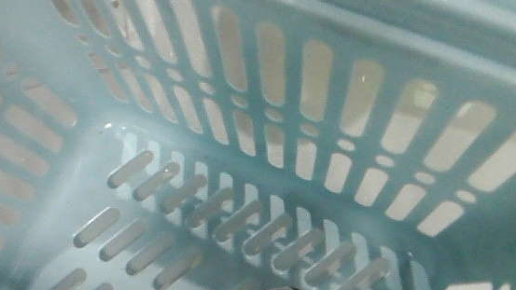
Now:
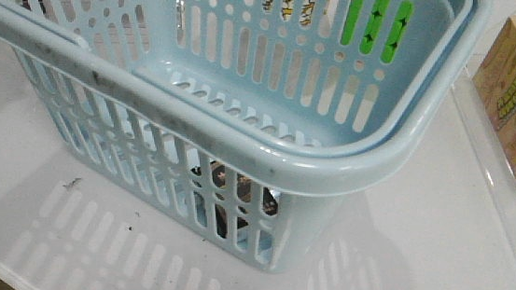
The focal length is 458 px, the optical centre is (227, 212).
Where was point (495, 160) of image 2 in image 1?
out of view
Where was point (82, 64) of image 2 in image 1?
out of view
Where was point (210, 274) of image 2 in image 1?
out of view
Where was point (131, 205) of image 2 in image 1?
out of view
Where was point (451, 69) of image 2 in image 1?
out of view
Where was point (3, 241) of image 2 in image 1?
out of view
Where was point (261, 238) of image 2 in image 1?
out of view
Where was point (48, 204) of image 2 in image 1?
out of view
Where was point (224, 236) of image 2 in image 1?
out of view
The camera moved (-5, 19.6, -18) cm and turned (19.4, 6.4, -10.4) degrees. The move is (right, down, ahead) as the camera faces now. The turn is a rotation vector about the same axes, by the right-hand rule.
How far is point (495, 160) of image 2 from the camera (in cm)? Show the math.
Match in image 1: out of view, so can't triangulate
Depth ~ 46.1 cm
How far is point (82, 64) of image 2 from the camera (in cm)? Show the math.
Match in image 1: out of view, so can't triangulate
Depth ~ 24.5 cm
